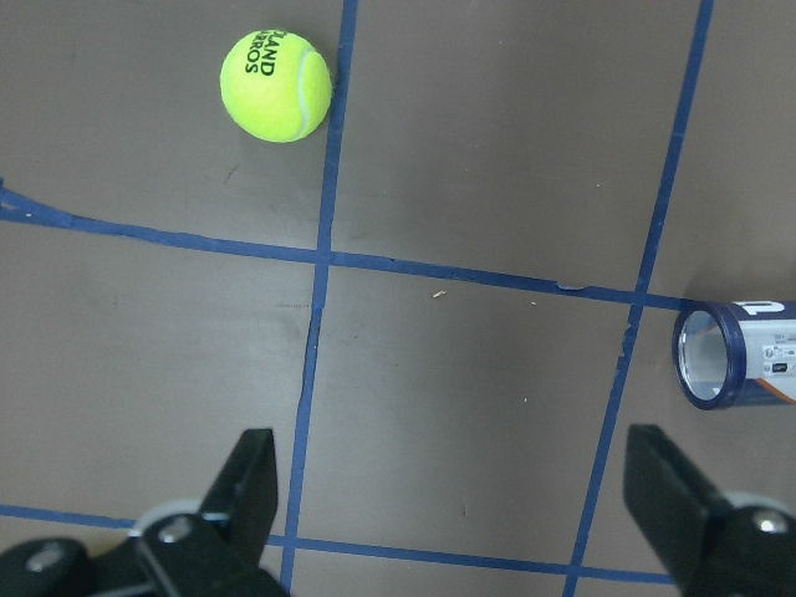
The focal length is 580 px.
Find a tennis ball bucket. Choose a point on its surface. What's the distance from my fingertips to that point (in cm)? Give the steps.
Where the fingertips would meet: at (449, 437), depth ≈ 15.9 cm
Tennis ball bucket: at (734, 348), depth ≈ 37.6 cm
Ahead = object depth - fingertip depth = 37.6 - 15.9 = 21.7 cm
Right of the fingertips ≈ 20.0 cm
Down from the fingertips ≈ -0.4 cm
Distance = √(ahead² + right² + down²) = √(21.7² + 20.0² + (-0.4)²) = 29.5 cm
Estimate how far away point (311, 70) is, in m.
0.35
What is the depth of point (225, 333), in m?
0.43
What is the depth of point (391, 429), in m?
0.46
